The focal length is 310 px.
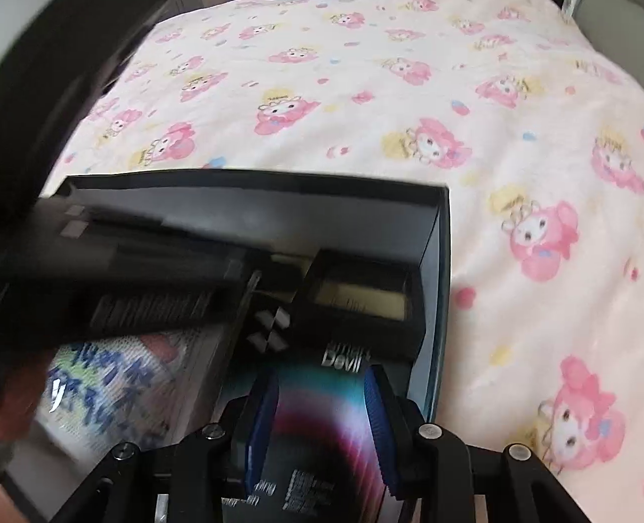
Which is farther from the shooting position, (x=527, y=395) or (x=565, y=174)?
(x=565, y=174)

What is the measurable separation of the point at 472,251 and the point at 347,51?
43.7cm

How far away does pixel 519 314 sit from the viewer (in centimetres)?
17.9

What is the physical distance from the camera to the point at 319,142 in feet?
1.013

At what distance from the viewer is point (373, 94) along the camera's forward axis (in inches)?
13.80

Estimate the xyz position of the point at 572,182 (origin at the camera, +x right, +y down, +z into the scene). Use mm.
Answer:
(240, -84, 217)

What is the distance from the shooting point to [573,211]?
20.2 centimetres

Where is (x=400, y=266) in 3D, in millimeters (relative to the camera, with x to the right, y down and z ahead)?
(51, 3, 195)

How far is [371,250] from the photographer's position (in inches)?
7.70

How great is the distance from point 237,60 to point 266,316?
49.8cm

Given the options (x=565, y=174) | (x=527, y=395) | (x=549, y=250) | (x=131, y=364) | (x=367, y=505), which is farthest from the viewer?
(x=565, y=174)

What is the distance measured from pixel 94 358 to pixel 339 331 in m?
0.185

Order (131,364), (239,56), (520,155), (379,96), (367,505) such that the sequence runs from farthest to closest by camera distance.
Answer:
(239,56) → (379,96) → (520,155) → (131,364) → (367,505)

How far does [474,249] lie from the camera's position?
0.216 m

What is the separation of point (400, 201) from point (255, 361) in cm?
11.8

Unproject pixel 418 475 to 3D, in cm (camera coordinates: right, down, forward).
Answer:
(2.5, 5.3, 6.1)

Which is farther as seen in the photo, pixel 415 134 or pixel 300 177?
pixel 415 134

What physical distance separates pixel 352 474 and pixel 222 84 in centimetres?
51.0

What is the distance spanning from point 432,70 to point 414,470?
0.495 metres

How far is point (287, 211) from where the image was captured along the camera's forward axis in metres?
0.181

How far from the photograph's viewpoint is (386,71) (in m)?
0.387

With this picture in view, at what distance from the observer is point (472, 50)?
0.401 metres

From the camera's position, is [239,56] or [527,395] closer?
[527,395]
